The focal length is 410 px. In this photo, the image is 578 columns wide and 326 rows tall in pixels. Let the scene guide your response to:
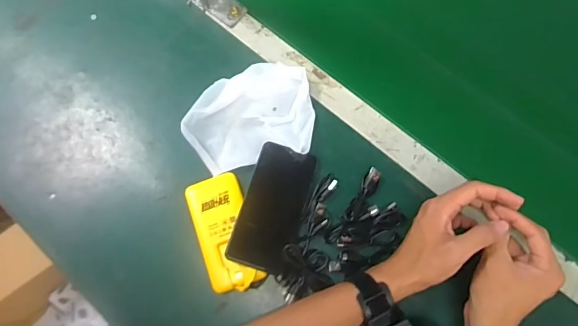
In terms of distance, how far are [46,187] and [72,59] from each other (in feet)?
0.631

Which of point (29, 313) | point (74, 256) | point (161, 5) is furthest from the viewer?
point (29, 313)

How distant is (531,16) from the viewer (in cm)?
69.5

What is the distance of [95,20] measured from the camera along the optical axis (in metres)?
0.600

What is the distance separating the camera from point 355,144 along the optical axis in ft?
1.765

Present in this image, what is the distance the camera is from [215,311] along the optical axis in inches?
19.15

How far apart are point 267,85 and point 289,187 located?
0.137 m

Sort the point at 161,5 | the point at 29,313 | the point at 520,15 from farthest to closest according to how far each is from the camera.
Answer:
the point at 29,313, the point at 520,15, the point at 161,5

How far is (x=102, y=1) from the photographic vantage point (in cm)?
61.3

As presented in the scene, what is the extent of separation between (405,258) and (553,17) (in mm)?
502

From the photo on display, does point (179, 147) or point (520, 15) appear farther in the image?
point (520, 15)

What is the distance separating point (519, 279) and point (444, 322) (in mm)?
99

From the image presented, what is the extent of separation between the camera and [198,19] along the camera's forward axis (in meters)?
0.599

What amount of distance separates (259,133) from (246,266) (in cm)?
17.1

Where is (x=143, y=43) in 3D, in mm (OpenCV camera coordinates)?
(-214, -176, 593)

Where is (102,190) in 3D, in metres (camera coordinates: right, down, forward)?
(-0.248, 0.037, 0.527)

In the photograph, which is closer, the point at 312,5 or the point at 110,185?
the point at 110,185

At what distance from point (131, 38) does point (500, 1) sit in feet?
1.980

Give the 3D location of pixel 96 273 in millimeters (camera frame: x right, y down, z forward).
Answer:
(-244, 140, 500)

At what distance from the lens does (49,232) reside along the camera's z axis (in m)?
0.510

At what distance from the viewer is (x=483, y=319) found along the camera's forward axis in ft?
1.377

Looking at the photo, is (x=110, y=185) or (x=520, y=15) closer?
(x=110, y=185)

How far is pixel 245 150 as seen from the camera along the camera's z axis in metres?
0.531
